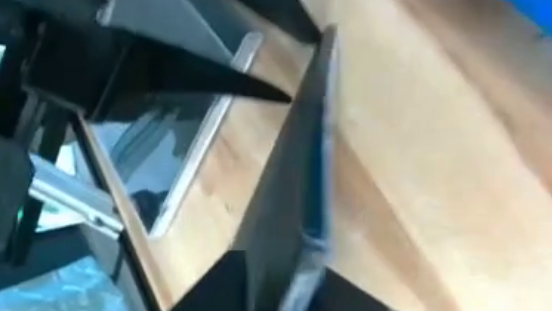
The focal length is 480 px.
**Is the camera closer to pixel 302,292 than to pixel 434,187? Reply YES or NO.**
YES

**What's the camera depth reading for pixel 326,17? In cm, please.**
Approx. 17.7 cm

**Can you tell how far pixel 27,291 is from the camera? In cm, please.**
Approx. 191.3 cm

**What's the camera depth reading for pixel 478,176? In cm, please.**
Approx. 14.4 cm

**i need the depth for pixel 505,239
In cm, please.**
Approx. 14.0 cm

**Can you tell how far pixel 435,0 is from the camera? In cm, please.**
Approx. 14.8 cm

